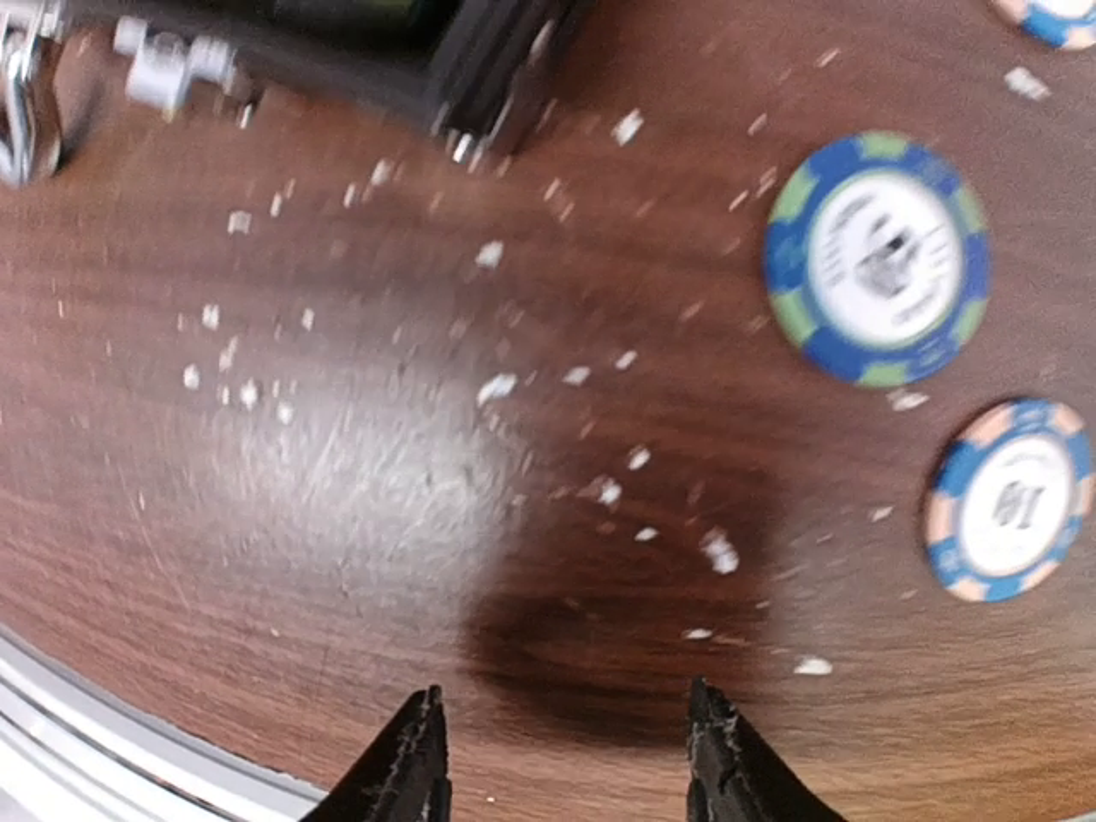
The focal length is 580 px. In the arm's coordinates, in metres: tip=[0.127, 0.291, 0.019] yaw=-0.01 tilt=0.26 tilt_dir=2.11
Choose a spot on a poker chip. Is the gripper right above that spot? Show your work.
Poker chip: at (877, 240)
Spot straight below the gripper: (573, 682)
Error right in the image ≈ 0.050 m
Error up in the image ≈ 0.081 m
Image right, in the arm's axes = (cos(yaw), sin(yaw)) = (cos(-0.01), sin(-0.01)) = (1.000, -0.010)
Image up, in the arm's axes = (-sin(yaw), cos(yaw)) = (0.010, 1.000)
Move = error right · image right + error up · image up = 0.050 · (1.000, -0.010) + 0.081 · (0.010, 1.000) = (0.051, 0.081) m
Target = tip + move = (0.127, 0.291) + (0.051, 0.081) = (0.178, 0.372) m
Length of the move = √(0.051² + 0.081²) = 0.096 m
Lined up (within 0.02 m)? 0.096 ≥ 0.02, so no
